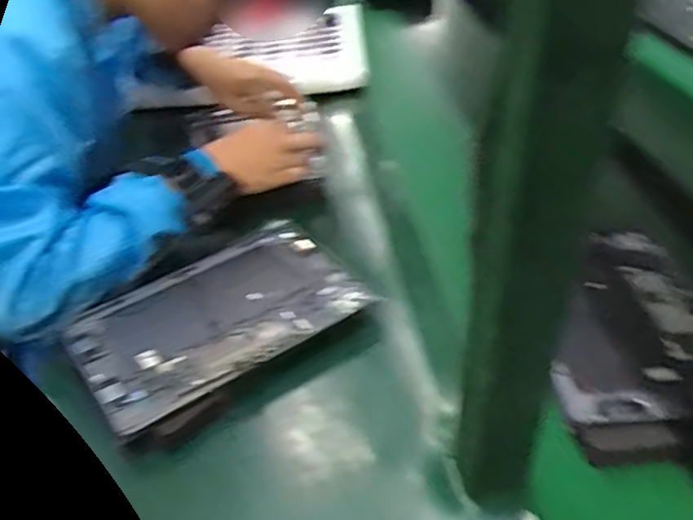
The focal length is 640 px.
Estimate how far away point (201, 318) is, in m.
0.59
